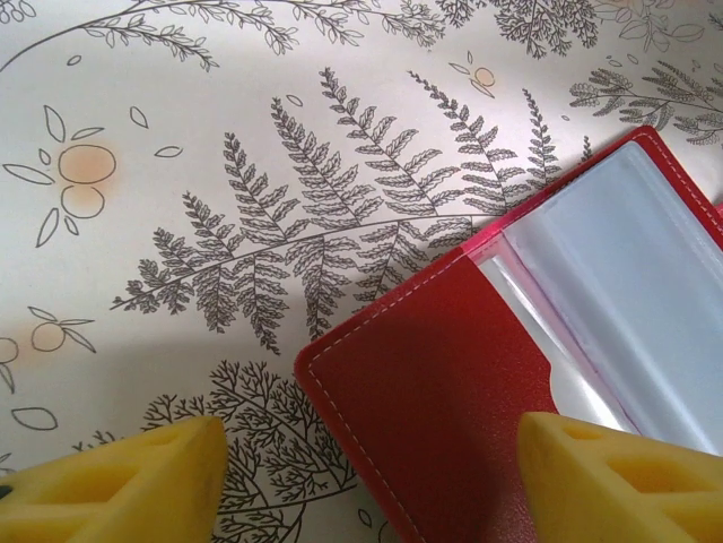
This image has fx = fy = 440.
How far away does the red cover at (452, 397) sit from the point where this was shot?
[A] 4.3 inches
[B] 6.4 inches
A
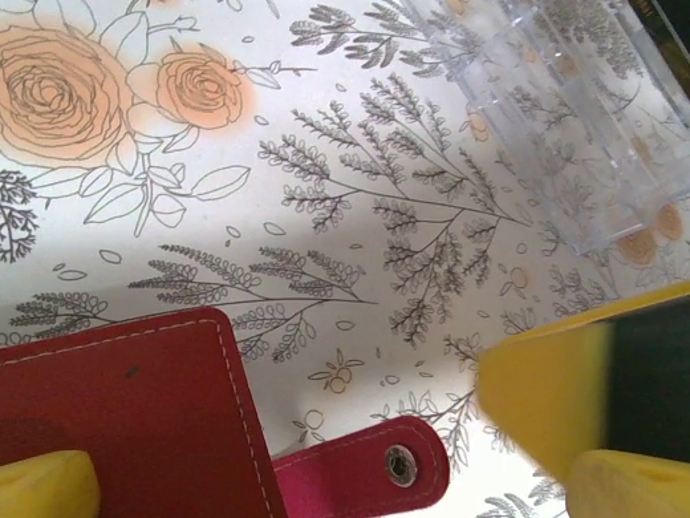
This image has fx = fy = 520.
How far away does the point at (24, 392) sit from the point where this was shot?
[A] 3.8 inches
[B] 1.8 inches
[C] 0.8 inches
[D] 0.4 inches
A
